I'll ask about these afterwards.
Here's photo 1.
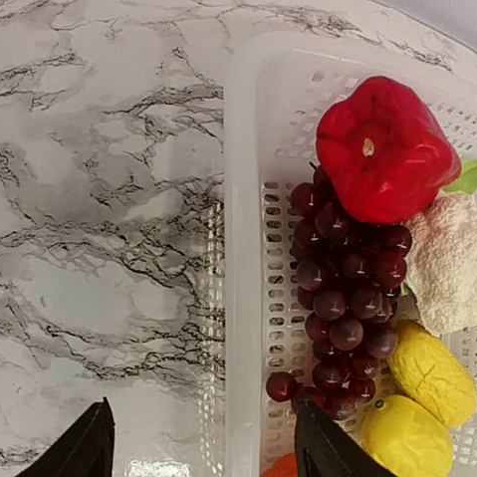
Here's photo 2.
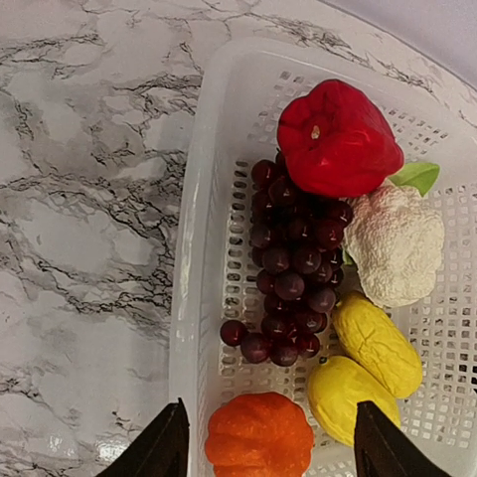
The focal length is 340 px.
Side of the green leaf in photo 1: right.
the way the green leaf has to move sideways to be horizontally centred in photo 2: left.
